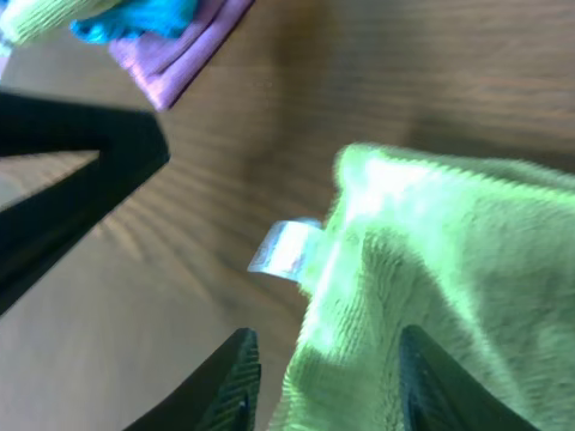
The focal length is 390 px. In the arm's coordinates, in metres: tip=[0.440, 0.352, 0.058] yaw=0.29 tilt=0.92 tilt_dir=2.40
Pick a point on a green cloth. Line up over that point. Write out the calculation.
Green cloth: at (540, 262)
Where the gripper would land: (370, 354)
Error right in the picture ≈ 0.047 m
Error up in the picture ≈ 0.022 m
Picture right, in the arm's axes = (cos(yaw), sin(yaw)) = (cos(0.29), sin(0.29)) = (0.958, 0.286)
Picture up, in the arm's axes = (-sin(yaw), cos(yaw)) = (-0.286, 0.958)
Move = error right × picture right + error up × picture up = 0.047 × (0.958, 0.286) + 0.022 × (-0.286, 0.958) = (0.039, 0.035) m
Goal = tip + move = (0.440, 0.352) + (0.039, 0.035) = (0.479, 0.387) m
Length of the move = √(0.039² + 0.035²) = 0.052 m
Lined up to begin with (within 0.02 m)? 0.052 ≥ 0.02, so no
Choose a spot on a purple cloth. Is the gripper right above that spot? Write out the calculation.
Purple cloth: at (163, 61)
Where the gripper would land: (370, 354)
Error right in the picture ≈ -0.157 m
Error up in the picture ≈ 0.185 m
Picture right, in the arm's axes = (cos(yaw), sin(yaw)) = (cos(0.29), sin(0.29)) = (0.958, 0.286)
Picture up, in the arm's axes = (-sin(yaw), cos(yaw)) = (-0.286, 0.958)
Move = error right × picture right + error up × picture up = -0.157 × (0.958, 0.286) + 0.185 × (-0.286, 0.958) = (-0.203, 0.132) m
Goal = tip + move = (0.440, 0.352) + (-0.203, 0.132) = (0.237, 0.484) m
Length of the move = √((-0.203)² + 0.132²) = 0.242 m
Lined up (within 0.02 m)? 0.242 ≥ 0.02, so no
